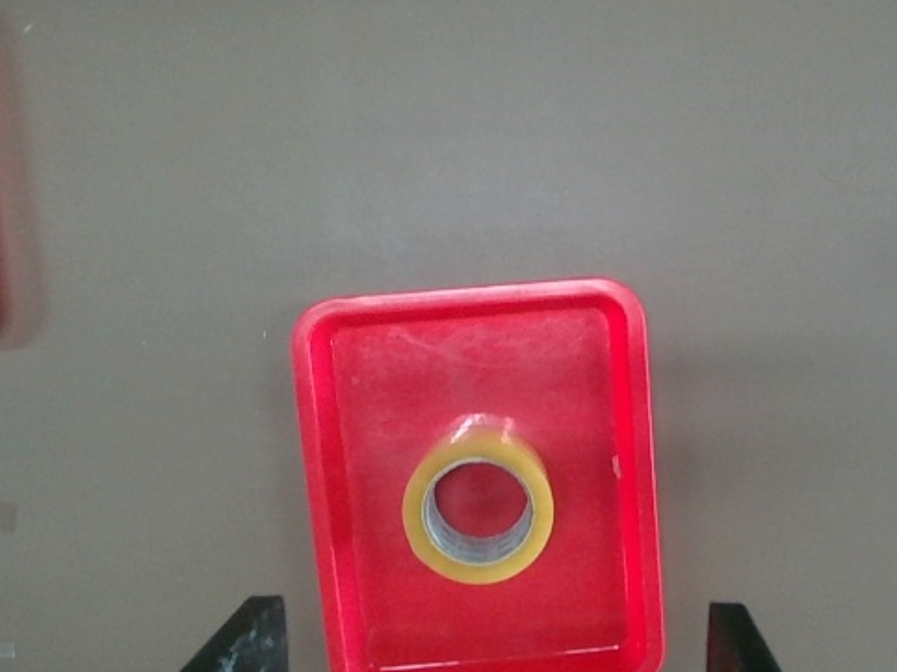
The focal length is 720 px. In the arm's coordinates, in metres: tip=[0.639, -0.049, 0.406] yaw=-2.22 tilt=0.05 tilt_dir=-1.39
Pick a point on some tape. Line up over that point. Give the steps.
Tape: pixel (461, 557)
Spot straight below the gripper: (513, 392)
Offset right in the image ≈ -0.043 m
Offset up in the image ≈ -0.123 m
Image right, in the arm's axes = (cos(yaw), sin(yaw)) = (cos(-2.22), sin(-2.22)) = (-0.605, -0.797)
Image up, in the arm's axes = (-sin(yaw), cos(yaw)) = (0.797, -0.605)
Move = offset right * image right + offset up * image up = -0.043 * (-0.605, -0.797) + (-0.123) * (0.797, -0.605) = (-0.072, 0.109) m
Target = tip + move = (0.639, -0.049) + (-0.072, 0.109) = (0.567, 0.060) m
Distance to move = sqrt((-0.072)^2 + 0.109^2) = 0.131 m
Lined up to begin with (within 0.02 m)? 0.131 >= 0.02, so no
